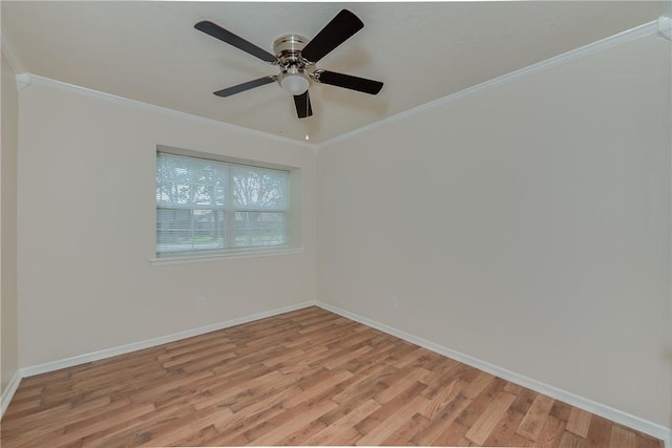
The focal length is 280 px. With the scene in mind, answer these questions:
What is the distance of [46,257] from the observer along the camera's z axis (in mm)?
2348

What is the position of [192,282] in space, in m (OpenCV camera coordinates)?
(-1.58, 0.65, 3.11)

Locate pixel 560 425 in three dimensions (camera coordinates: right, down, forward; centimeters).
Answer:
(140, 126, 177)

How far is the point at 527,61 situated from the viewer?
2061 millimetres

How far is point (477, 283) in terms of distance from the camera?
2457 mm

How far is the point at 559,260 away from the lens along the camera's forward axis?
202 centimetres

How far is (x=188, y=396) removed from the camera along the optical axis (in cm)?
206

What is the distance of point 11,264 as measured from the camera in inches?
82.1

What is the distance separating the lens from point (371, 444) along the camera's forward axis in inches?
63.6

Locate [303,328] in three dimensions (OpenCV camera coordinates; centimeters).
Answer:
(-38, 123, 331)

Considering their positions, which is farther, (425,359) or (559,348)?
(425,359)

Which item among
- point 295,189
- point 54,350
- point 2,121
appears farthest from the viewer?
point 295,189

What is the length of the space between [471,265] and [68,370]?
355cm

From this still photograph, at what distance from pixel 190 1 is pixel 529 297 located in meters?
2.92

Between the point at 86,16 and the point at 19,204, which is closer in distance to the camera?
the point at 86,16

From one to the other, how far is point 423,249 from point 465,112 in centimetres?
133

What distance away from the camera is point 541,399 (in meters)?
2.03

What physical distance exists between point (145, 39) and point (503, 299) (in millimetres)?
3177

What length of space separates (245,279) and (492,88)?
3257 mm

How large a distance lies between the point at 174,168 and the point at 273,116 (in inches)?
50.1

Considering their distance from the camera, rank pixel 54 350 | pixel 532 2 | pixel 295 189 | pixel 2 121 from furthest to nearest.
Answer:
pixel 295 189 > pixel 54 350 > pixel 2 121 > pixel 532 2

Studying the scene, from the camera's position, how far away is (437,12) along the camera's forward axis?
158 cm

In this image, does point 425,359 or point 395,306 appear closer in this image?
point 425,359
